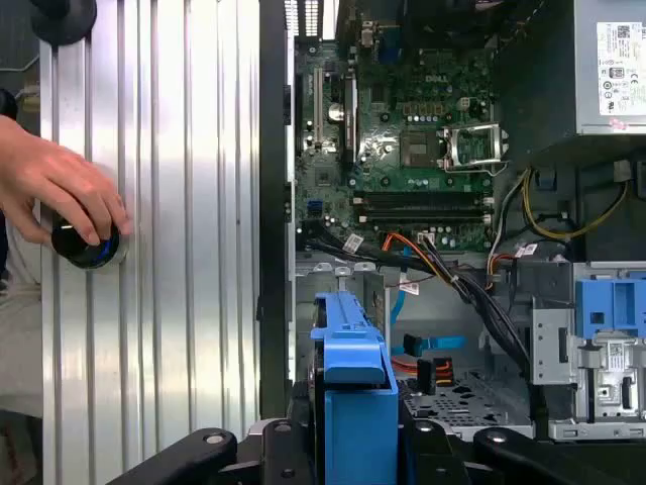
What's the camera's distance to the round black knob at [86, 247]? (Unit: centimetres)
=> 42.7 centimetres.
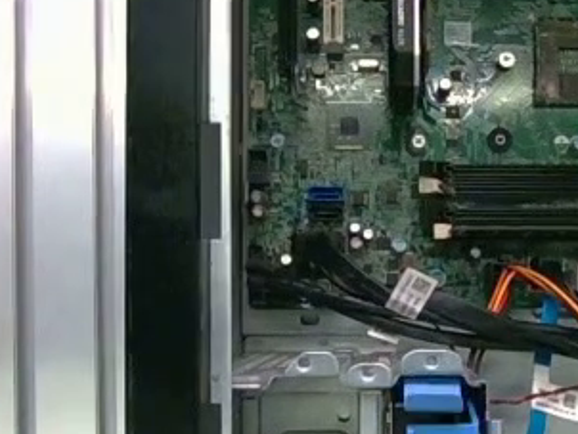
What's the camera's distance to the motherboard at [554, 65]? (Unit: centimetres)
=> 35.5 centimetres.
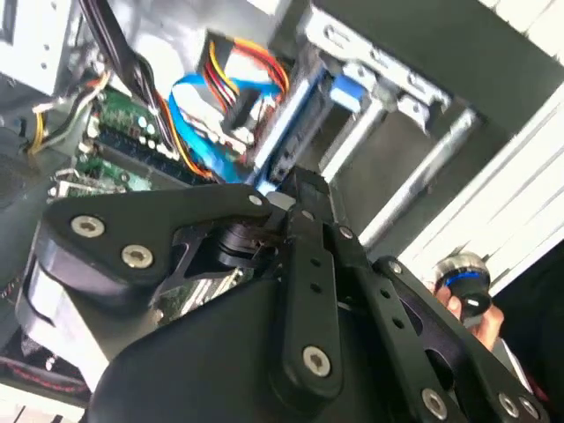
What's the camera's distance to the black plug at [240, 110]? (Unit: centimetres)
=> 16.3 centimetres.
